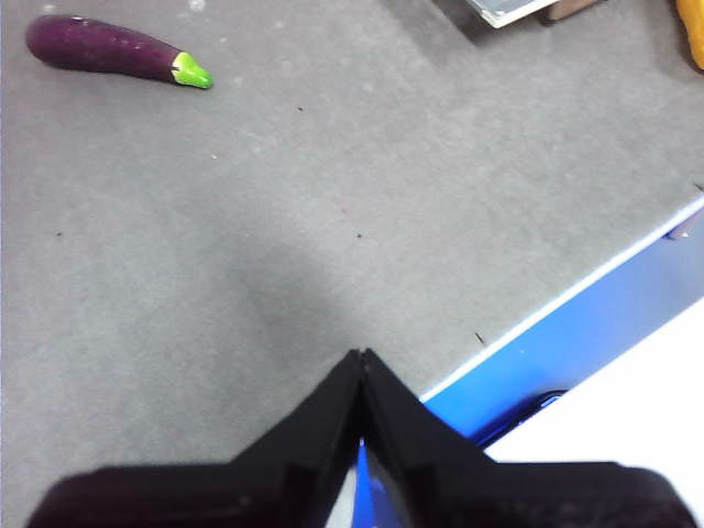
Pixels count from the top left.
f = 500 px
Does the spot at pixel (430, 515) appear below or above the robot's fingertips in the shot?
below
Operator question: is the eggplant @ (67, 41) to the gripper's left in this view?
yep
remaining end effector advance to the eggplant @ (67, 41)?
around 35.7 cm
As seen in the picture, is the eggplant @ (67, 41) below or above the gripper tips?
above
